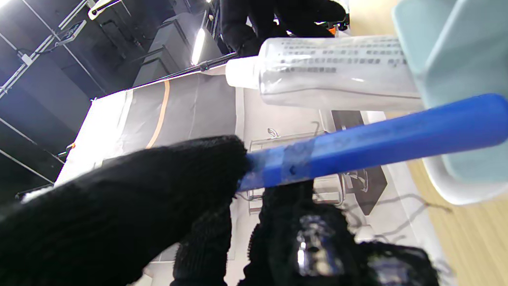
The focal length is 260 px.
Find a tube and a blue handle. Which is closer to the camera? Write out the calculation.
Tube: pixel (335, 71), depth: about 12.5 cm
Blue handle: pixel (373, 140), depth: about 8.7 cm
Compare the depths: 8.7 < 12.5
Closer to the camera: blue handle
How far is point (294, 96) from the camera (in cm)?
13.8
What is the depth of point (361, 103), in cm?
13.1
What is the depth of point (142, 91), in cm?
99.7
